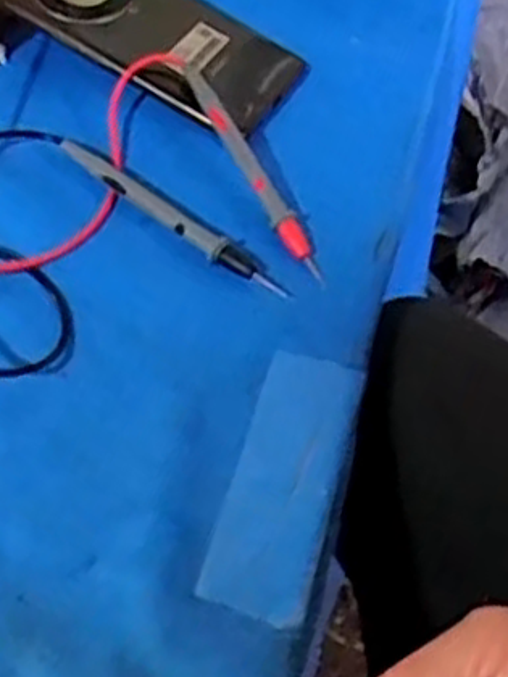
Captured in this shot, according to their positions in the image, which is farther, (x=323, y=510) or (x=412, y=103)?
(x=412, y=103)

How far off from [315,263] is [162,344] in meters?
0.082

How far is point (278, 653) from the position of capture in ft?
1.266

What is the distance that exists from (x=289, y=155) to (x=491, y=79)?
529 mm

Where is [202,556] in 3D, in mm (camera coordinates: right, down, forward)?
(-19, 81, 407)

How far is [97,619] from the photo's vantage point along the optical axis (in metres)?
0.395

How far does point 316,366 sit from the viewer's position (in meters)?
0.452

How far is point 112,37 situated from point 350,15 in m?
0.143

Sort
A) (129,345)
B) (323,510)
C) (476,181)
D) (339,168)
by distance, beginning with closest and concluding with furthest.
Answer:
(323,510) → (129,345) → (339,168) → (476,181)

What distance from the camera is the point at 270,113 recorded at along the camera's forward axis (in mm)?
539

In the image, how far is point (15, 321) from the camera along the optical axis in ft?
1.535

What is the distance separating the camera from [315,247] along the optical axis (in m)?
0.485

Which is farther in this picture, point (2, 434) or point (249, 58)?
point (249, 58)

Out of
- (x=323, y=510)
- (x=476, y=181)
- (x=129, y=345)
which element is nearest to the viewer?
(x=323, y=510)

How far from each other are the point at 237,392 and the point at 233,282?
0.056 metres

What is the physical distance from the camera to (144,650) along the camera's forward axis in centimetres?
38.9

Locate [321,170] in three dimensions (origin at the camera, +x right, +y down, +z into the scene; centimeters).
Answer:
(3.5, -8.6, 51.3)

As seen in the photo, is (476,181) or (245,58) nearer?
(245,58)

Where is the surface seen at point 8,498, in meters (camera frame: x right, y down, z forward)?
(-0.096, 0.061, 0.421)

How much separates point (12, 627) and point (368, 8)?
0.391 metres

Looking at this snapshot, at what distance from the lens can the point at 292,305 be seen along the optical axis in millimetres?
469

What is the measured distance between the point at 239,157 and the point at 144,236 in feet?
0.212

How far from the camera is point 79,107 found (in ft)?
1.804
